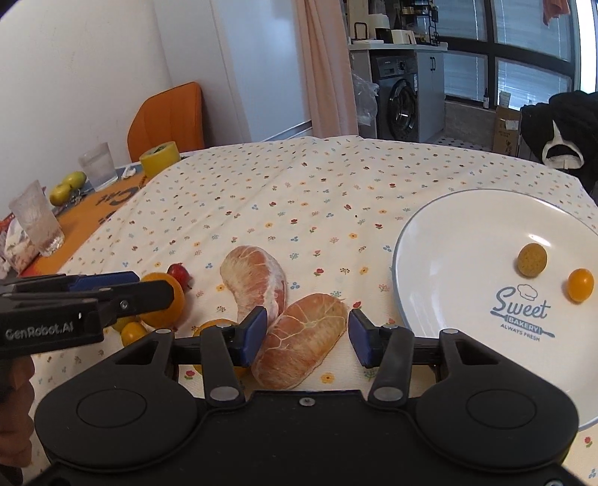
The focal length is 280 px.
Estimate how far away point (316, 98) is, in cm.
106.4
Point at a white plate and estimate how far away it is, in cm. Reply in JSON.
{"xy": [455, 274], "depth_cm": 18.3}
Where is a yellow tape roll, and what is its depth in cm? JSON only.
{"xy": [163, 156], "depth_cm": 45.2}
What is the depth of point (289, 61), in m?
0.91
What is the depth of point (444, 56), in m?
1.89
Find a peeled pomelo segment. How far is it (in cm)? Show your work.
Location: (250, 272)
Edge pixels: (232, 293), (284, 275)
Size in pixels = sqrt((284 - 232)**2 + (293 - 275)**2) = 55 px
Real size ~ 4.2 cm
Depth = focal length * real size / size in pixels = 280 * 4.2 / 55 = 21.4 cm
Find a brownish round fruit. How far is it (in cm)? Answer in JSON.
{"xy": [165, 317], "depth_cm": 17.8}
